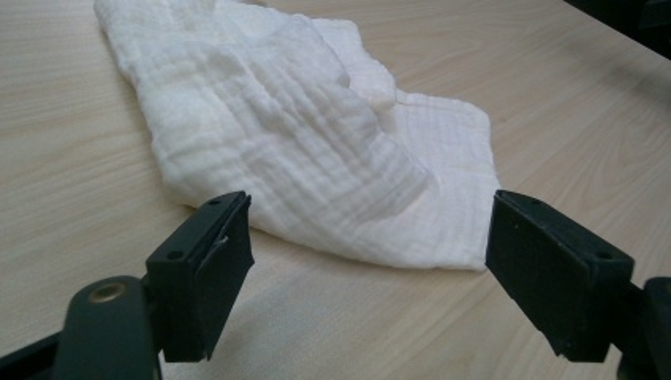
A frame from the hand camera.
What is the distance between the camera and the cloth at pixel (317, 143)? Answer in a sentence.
The distance from the camera to the cloth at pixel (317, 143) is 5.8 inches.
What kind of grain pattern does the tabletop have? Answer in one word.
Wood
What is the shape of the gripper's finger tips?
Blocky with angled edges
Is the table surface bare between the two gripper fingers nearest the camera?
Yes, it is
